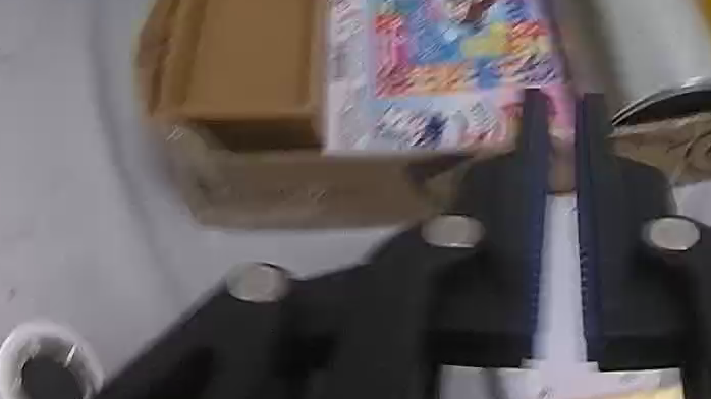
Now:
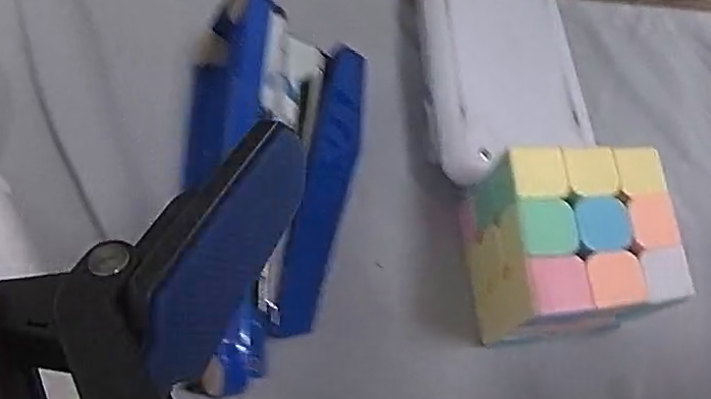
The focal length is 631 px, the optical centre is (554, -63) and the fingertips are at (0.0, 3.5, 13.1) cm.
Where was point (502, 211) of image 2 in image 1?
out of view
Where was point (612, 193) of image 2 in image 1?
out of view
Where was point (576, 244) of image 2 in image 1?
out of view
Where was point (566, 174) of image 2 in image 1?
out of view
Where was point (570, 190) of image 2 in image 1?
out of view
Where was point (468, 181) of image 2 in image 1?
out of view
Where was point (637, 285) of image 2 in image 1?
out of view
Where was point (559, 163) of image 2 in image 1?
out of view
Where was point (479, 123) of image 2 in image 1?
[538, 368]
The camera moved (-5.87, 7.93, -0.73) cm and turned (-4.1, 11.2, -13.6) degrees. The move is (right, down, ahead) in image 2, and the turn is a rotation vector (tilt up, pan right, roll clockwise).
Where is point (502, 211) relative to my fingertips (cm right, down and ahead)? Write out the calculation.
Match in image 1: out of view, so can't triangulate
Estimated depth ≈ 17.6 cm
Right of the camera ≈ -1.5 cm
Down from the camera ≈ 8.2 cm
Offset = (right, down, depth) − fingertips = (-1.5, 8.2, 17.6) − (0.0, 3.5, 13.1) = (-1.5, 4.7, 4.5) cm
Between the fingers? no
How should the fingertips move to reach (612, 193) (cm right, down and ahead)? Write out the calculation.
Match in image 1: out of view, so can't triangulate
Estimated depth ≈ 17.9 cm
Right of the camera ≈ 1.8 cm
Down from the camera ≈ 7.7 cm
Offset = (right, down, depth) − fingertips = (1.8, 7.7, 17.9) − (0.0, 3.5, 13.1) = (1.8, 4.2, 4.8) cm
Between the fingers? no
